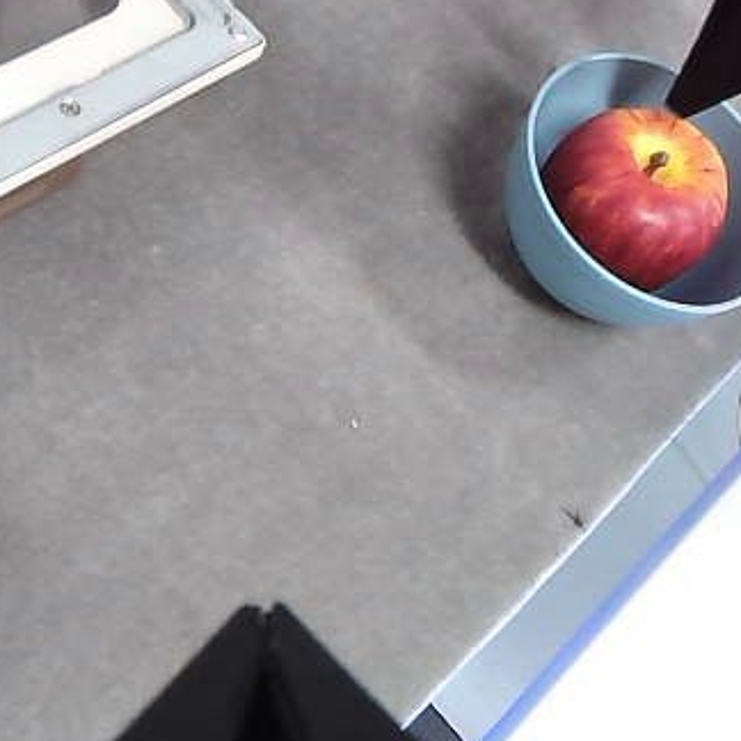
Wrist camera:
the depth at the blue bowl located at (588, 243) (cm)? Number only.
Answer: 41.5
What lateral offset separates the blue bowl located at (588, 243) from the gripper's fingertips (cm)? Number only. Use signs: + is left.
Answer: -12.9
